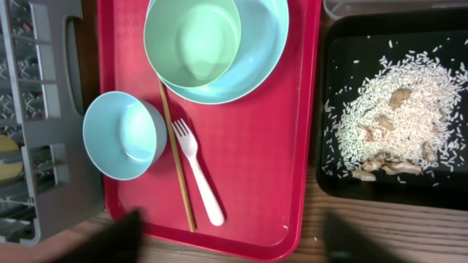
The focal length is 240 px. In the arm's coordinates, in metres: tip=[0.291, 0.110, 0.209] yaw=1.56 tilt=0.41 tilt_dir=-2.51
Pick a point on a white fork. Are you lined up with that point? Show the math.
White fork: pixel (186, 138)
Going straight down, the gripper lands at: (274, 140)
Error right in the picture ≈ -0.123 m
Error up in the picture ≈ -0.001 m
Picture right, in the arm's axes = (cos(yaw), sin(yaw)) = (cos(1.56), sin(1.56)) = (0.011, 1.000)
Picture up, in the arm's axes = (-sin(yaw), cos(yaw)) = (-1.000, 0.011)
Move = error right * picture right + error up * picture up = -0.123 * (0.011, 1.000) + (-0.001) * (-1.000, 0.011) = (0.000, -0.123) m
New position = tip + move = (0.291, 0.110) + (0.000, -0.123) = (0.291, -0.013) m
Distance to move = sqrt(0.000^2 + (-0.123)^2) = 0.123 m
Lined up (within 0.02 m)? 0.123 >= 0.02, so no
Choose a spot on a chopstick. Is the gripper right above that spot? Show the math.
Chopstick: pixel (170, 126)
Going straight down, the gripper lands at: (274, 140)
Error right in the picture ≈ -0.147 m
Error up in the picture ≈ 0.014 m
Picture right, in the arm's axes = (cos(yaw), sin(yaw)) = (cos(1.56), sin(1.56)) = (0.011, 1.000)
Picture up, in the arm's axes = (-sin(yaw), cos(yaw)) = (-1.000, 0.011)
Move = error right * picture right + error up * picture up = -0.147 * (0.011, 1.000) + 0.014 * (-1.000, 0.011) = (-0.016, -0.147) m
New position = tip + move = (0.291, 0.110) + (-0.016, -0.147) = (0.275, -0.037) m
Distance to move = sqrt((-0.016)^2 + (-0.147)^2) = 0.148 m
Lined up (within 0.02 m)? 0.148 >= 0.02, so no
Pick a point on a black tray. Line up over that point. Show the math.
Black tray: pixel (418, 30)
Going straight down, the gripper lands at: (274, 140)
Error right in the picture ≈ 0.145 m
Error up in the picture ≈ 0.125 m
Picture right, in the arm's axes = (cos(yaw), sin(yaw)) = (cos(1.56), sin(1.56)) = (0.011, 1.000)
Picture up, in the arm's axes = (-sin(yaw), cos(yaw)) = (-1.000, 0.011)
Move = error right * picture right + error up * picture up = 0.145 * (0.011, 1.000) + 0.125 * (-1.000, 0.011) = (-0.123, 0.146) m
New position = tip + move = (0.291, 0.110) + (-0.123, 0.146) = (0.168, 0.256) m
Distance to move = sqrt((-0.123)^2 + 0.146^2) = 0.191 m
Lined up to begin with (within 0.02 m)? 0.191 >= 0.02, so no
